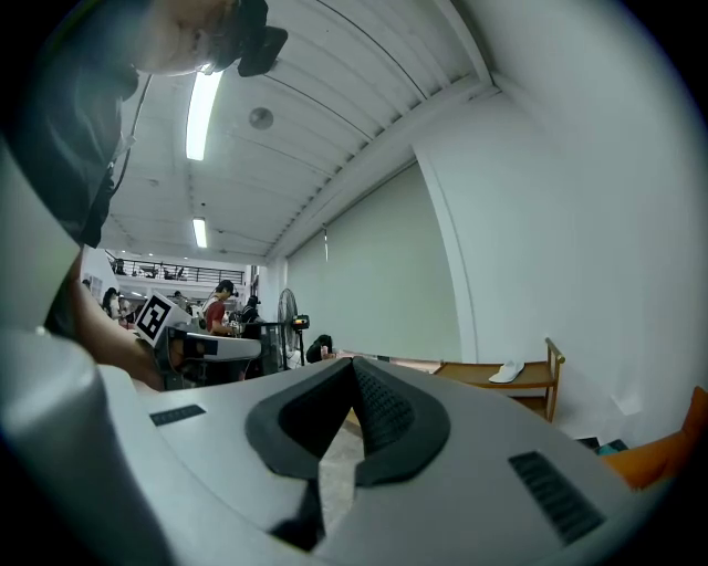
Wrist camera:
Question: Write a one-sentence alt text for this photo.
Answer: Fisheye view over a gripper's dark jaws, with people, a standing fan and a black-and-white marker in the background.

Question: Could you estimate how far the spot at [454, 160] is from the camera (m)? Leave out the unit.
Answer: 1.03

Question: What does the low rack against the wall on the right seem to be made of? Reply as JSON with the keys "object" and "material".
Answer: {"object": "low rack", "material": "wood"}

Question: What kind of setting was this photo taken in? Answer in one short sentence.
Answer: It was taken indoors, in a large room with white walls, a high ceiling and long strip lights.

